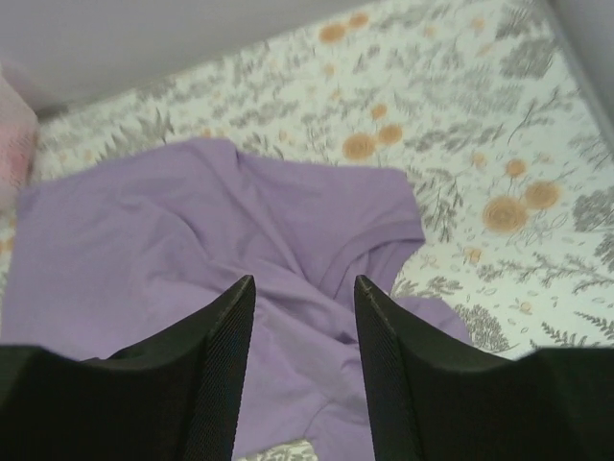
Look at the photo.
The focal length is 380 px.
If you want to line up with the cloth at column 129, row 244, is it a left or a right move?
Left.

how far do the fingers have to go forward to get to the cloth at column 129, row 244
It's 0.243 meters.

